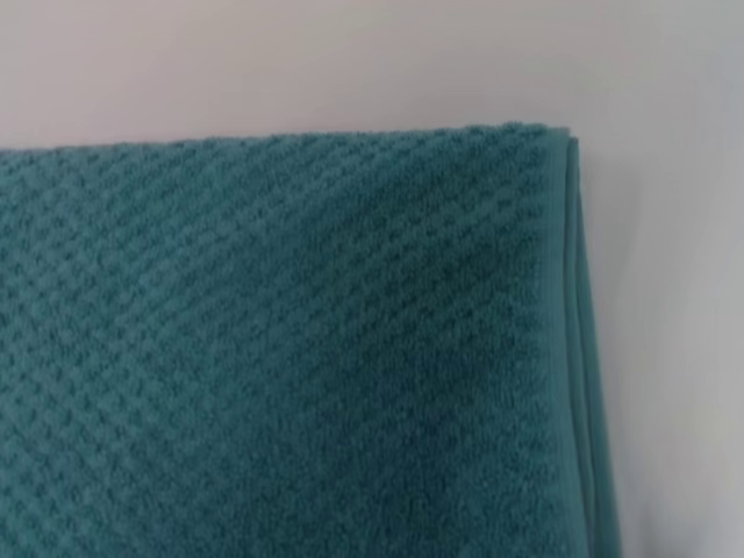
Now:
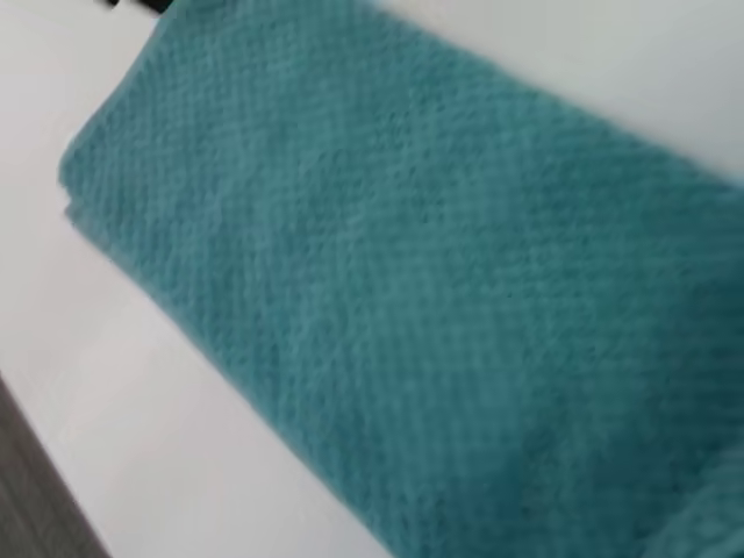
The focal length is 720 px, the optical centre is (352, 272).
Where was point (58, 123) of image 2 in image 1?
out of view
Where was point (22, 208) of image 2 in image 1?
out of view
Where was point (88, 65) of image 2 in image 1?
out of view
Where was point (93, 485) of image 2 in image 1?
out of view
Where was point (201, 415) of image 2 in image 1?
out of view
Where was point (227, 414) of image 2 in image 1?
out of view
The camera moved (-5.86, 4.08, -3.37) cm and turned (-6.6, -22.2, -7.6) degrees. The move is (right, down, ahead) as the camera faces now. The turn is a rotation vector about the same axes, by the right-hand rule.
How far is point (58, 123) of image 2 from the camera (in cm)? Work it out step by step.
In image 1: out of view, so can't triangulate
Estimated depth: about 38.5 cm
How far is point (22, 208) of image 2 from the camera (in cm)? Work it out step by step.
In image 1: out of view, so can't triangulate
Estimated depth: about 38.1 cm
